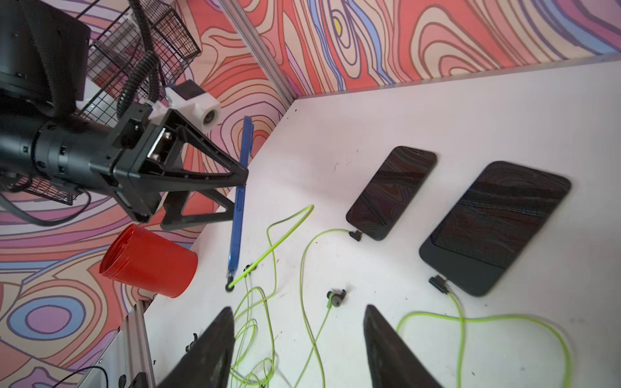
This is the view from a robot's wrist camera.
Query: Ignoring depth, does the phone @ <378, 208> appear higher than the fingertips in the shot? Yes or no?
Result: yes
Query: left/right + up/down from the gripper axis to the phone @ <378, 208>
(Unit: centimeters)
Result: 11.7 cm to the right, then 7.8 cm down
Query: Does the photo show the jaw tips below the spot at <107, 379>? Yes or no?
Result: no
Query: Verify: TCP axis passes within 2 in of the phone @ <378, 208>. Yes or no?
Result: no
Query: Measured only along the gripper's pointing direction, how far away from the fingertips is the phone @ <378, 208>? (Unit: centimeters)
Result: 22.5 cm
